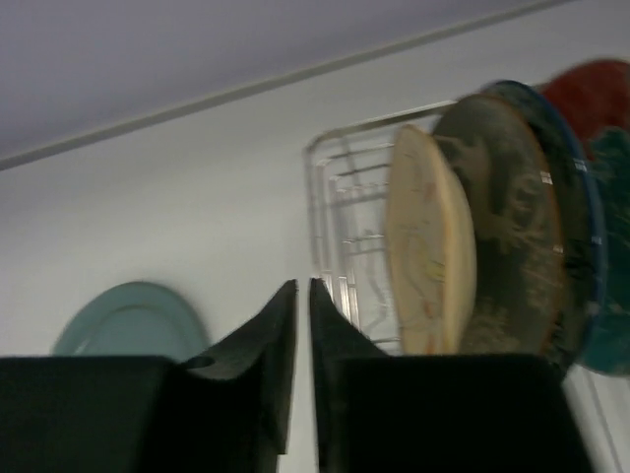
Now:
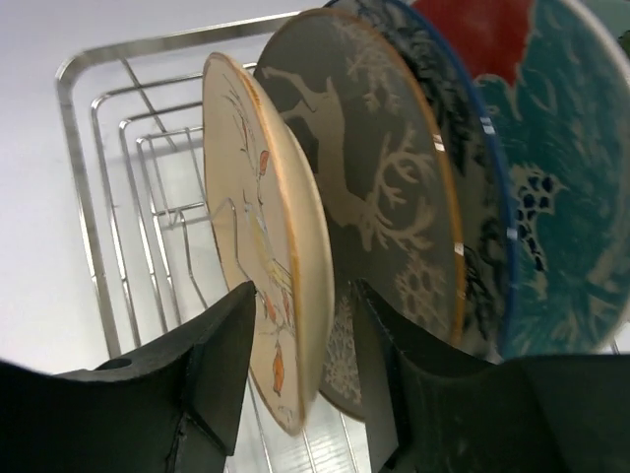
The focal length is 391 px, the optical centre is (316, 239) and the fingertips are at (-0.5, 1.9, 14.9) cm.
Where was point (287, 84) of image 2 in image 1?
[450, 145]
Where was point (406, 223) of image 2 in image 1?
[529, 223]
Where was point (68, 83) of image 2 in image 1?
[311, 151]
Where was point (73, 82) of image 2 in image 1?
[314, 151]
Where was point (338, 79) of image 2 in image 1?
[485, 136]
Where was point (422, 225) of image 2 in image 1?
[540, 222]
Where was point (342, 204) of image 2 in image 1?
[486, 223]
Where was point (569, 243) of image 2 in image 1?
out of view
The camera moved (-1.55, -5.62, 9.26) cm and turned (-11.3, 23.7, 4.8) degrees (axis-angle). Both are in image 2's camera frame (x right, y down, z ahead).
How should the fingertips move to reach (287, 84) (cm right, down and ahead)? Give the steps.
Same point in image 1: (450, 145)
Lens distortion: small
Corrected for the turn = (450, 145) rotated by (11.3, -23.7, -4.8) degrees = (275, 60)
Shift in y = 60 - 84 = -24 px
Pixels from centre = 60 - 239 = -179 px
Depth = (focal length * move down - pixels from centre * move ahead) / shift = (391 * (-5.62) - (-179) * 9.26) / (-24) = (-2197.42 - (-1657.54)) / (-24) = -539.88 / (-24) = 22.5 cm
Right of the camera = (x - centre x) * depth / focal length = (287 - 316) * 22.5 / 391 = -1.7 cm
Down from the camera = (y - centre y) * depth / focal length = (84 - 239) * 22.5 / 391 = -8.9 cm
Offset = (right, down, depth) - fingertips = (-1.7, -8.9, 22.5) - (-0.5, 1.9, 14.9) = (-1.2, -10.8, 7.6) cm
If I closed now, would that point be between the fingertips? no
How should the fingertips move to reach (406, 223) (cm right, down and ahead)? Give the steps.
Same point in image 1: (529, 223)
Lens distortion: small
Corrected for the turn = (529, 223) rotated by (11.3, -23.7, -4.8) degrees = (347, 140)
Shift in y = 140 - 223 = -83 px
Pixels from centre = 140 - 239 = -99 px
Depth = (focal length * move down - pixels from centre * move ahead) / shift = (391 * (-5.62) - (-99) * 9.26) / (-83) = (-2197.42 - (-916.74)) / (-83) = -1280.68 / (-83) = 15.4 cm
Right of the camera = (x - centre x) * depth / focal length = (406 - 316) * 15.4 / 391 = 3.5 cm
Down from the camera = (y - centre y) * depth / focal length = (223 - 239) * 15.4 / 391 = -0.6 cm
Offset = (right, down, depth) - fingertips = (3.5, -0.6, 15.4) - (-0.5, 1.9, 14.9) = (4.0, -2.5, 0.5) cm
If I closed now, would that point be between the fingertips? no
